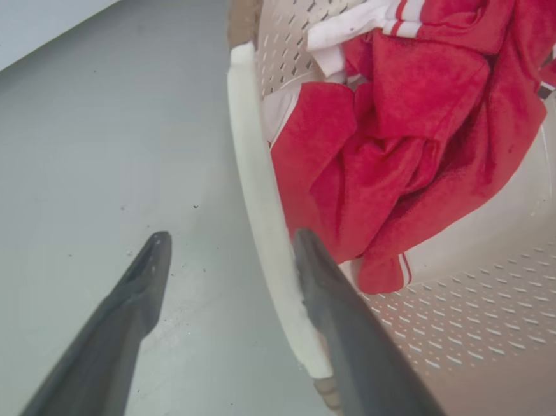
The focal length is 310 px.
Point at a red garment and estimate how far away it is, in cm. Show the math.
Position in the image: (399, 150)
Endpoints: (372, 32), (512, 172)
Apparent size = √((512 - 372)² + (172 - 32)²) = 198 px
Physical size ≈ 13.0 cm
Distance from the camera = focal length × physical size / apparent size = 310 × 13.0 / 198 = 20.4 cm
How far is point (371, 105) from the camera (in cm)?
22.0
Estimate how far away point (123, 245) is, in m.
0.29
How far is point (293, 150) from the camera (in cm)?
21.8
